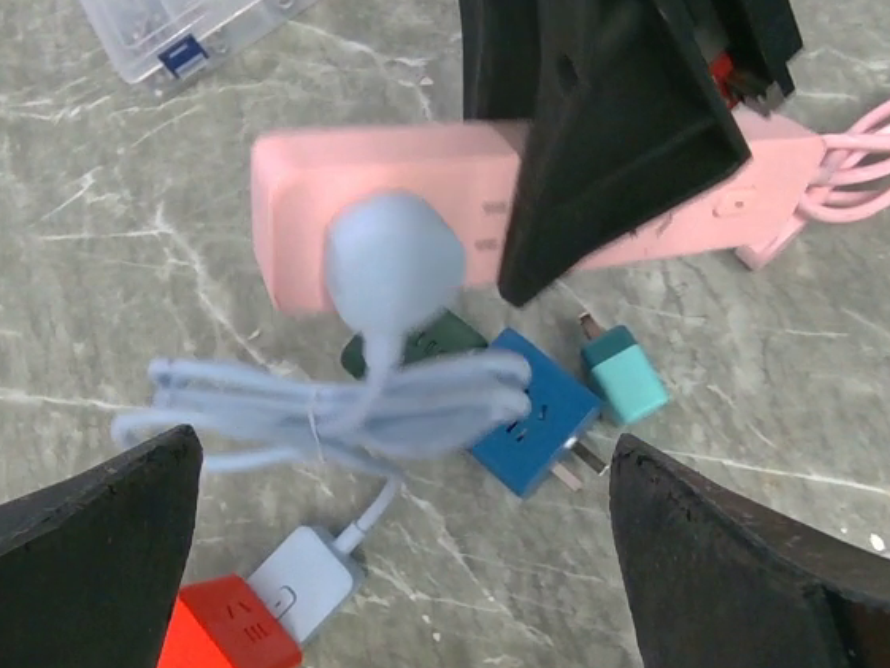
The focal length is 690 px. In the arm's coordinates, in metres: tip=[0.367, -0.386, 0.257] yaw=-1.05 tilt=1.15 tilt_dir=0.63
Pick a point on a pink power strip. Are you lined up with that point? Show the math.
Pink power strip: at (451, 162)
Spot straight below the gripper: (520, 505)
Gap right in the image: about 0.007 m, after correcting for the viewing angle (in raw pixels, the point is left of the landing spot)
Gap up in the image: about 0.075 m
Image right, in the arm's axes = (cos(yaw), sin(yaw)) = (cos(-1.05), sin(-1.05)) = (0.498, -0.867)
Image up, in the arm's axes = (-sin(yaw), cos(yaw)) = (0.867, 0.498)
Move = gap right * image right + gap up * image up = 0.007 * (0.498, -0.867) + 0.075 * (0.867, 0.498) = (0.069, 0.031) m
Goal = tip + move = (0.367, -0.386) + (0.069, 0.031) = (0.436, -0.355) m
Distance to move = sqrt(0.069^2 + 0.031^2) = 0.076 m
Lined up (within 0.02 m)? 0.076 >= 0.02, so no
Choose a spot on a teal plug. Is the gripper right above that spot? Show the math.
Teal plug: at (624, 378)
Spot straight below the gripper: (520, 505)
Gap right in the image: about 0.057 m
Gap up in the image: about 0.059 m
Image right, in the arm's axes = (cos(yaw), sin(yaw)) = (cos(-1.05), sin(-1.05)) = (0.498, -0.867)
Image up, in the arm's axes = (-sin(yaw), cos(yaw)) = (0.867, 0.498)
Move = gap right * image right + gap up * image up = 0.057 * (0.498, -0.867) + 0.059 * (0.867, 0.498) = (0.080, -0.020) m
Goal = tip + move = (0.367, -0.386) + (0.080, -0.020) = (0.447, -0.406) m
Distance to move = sqrt(0.080^2 + (-0.020)^2) = 0.082 m
Lined up (within 0.02 m)? 0.082 >= 0.02, so no
